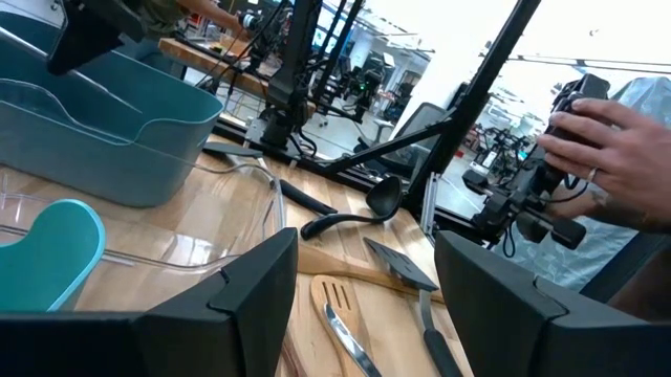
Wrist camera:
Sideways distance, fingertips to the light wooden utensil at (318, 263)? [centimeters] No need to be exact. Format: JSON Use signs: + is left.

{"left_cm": 4}

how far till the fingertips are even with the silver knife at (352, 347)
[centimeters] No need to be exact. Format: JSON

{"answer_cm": 15}

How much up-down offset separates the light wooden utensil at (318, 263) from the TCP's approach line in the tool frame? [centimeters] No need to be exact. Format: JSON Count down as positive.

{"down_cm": 17}

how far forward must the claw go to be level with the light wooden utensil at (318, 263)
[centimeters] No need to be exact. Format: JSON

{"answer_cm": 27}

